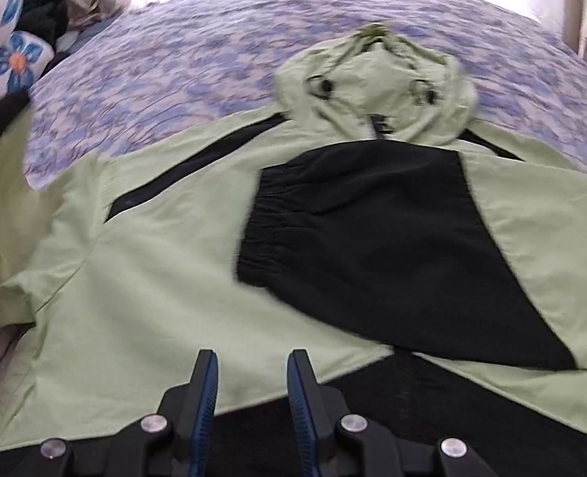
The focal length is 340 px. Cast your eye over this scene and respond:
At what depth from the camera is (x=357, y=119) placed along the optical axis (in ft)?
1.088

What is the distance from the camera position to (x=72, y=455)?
54 mm

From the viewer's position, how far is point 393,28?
0.523 metres

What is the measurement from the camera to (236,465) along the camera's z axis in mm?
135

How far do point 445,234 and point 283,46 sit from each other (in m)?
0.429

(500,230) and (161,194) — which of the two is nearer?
(500,230)

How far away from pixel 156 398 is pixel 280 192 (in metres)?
0.172

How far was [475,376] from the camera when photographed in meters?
0.169

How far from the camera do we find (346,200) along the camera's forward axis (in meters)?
0.261

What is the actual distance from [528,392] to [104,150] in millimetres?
501

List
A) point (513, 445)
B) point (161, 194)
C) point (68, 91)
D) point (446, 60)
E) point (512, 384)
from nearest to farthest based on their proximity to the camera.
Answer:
point (513, 445)
point (512, 384)
point (161, 194)
point (446, 60)
point (68, 91)

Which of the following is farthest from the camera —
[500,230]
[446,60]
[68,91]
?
[68,91]

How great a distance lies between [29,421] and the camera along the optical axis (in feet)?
0.467

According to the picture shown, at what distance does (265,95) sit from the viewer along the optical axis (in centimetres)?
40.4

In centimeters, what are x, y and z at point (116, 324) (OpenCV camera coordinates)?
(-11.7, 5.6, 19.7)

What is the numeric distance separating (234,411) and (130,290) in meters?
0.115

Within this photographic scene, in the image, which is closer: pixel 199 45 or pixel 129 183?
pixel 129 183

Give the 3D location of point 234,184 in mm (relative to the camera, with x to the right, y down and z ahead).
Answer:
(-51, -47, 288)

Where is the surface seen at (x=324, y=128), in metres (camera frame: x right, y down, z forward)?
(0.032, -0.109, 0.321)

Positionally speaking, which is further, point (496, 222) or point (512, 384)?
point (496, 222)

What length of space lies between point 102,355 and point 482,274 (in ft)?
0.861

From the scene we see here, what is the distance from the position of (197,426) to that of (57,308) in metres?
0.198

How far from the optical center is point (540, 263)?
0.216 meters
